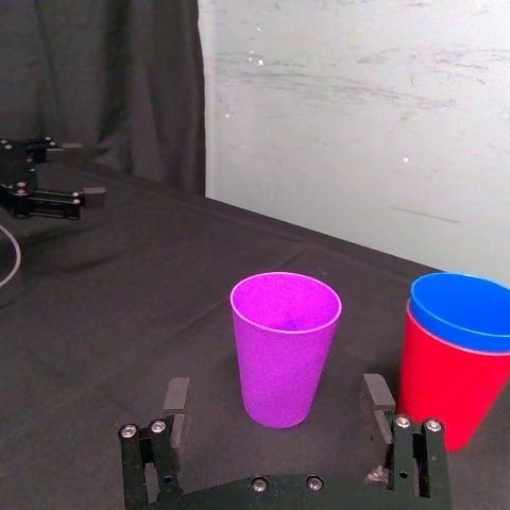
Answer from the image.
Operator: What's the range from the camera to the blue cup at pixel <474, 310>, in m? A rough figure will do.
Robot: Roughly 0.25 m.
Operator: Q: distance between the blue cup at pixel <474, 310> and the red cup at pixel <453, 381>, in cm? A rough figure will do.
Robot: I get 6 cm.
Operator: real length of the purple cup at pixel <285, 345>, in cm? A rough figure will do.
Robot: 9 cm end to end.
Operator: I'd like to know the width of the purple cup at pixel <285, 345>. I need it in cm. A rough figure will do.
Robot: 5 cm
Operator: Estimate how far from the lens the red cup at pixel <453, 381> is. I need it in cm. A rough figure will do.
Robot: Maybe 22 cm.
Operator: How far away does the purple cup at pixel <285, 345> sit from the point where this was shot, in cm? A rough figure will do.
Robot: About 22 cm from the camera.
